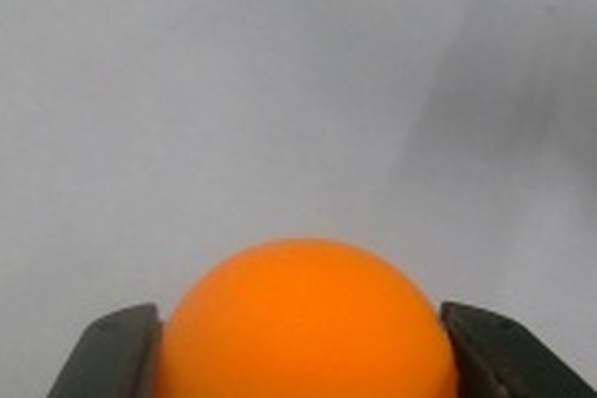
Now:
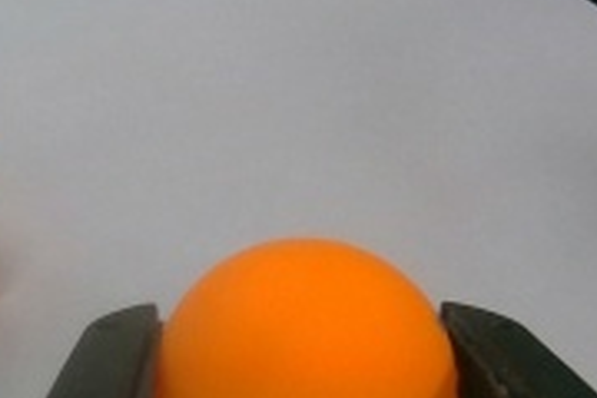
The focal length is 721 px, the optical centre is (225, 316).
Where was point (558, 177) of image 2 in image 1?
[266, 26]
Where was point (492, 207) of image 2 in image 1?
[171, 82]
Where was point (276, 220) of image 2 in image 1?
out of view
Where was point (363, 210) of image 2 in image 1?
out of view
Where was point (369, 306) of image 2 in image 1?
moved
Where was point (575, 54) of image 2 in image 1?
out of view
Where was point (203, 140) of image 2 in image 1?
out of view
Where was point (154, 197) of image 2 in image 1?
out of view
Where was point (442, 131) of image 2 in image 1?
out of view
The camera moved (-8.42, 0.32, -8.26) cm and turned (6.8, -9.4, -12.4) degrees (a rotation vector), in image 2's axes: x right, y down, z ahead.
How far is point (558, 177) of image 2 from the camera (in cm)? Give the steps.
Match in image 1: (266, 26)
Lens distortion: small
Without the rotation = (266, 26) rotated by (-6.8, 9.4, 12.4) degrees = (434, 142)
Shift in x = 434 − 558 = -124 px
Pixels from centre = 434 − 225 = 209 px
Depth = (focal length × move right − pixels from centre × move ahead) / shift = (721 × (-8.42) − 209 × (-8.26)) / (-124) = (-6070.82 − (-1726.34)) / (-124) = -4344.48 / (-124) = 35.0 cm
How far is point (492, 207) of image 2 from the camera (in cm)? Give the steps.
Match in image 1: (171, 82)
Lens distortion: small
Without the rotation = (171, 82) rotated by (-6.8, 9.4, 12.4) degrees = (330, 179)
Shift in x = 330 − 492 = -162 px
Pixels from centre = 330 − 225 = 105 px
Depth = (focal length × move right − pixels from centre × move ahead) / shift = (721 × (-8.42) − 105 × (-8.26)) / (-162) = (-6070.82 − (-867.3)) / (-162) = -5203.52 / (-162) = 32.1 cm
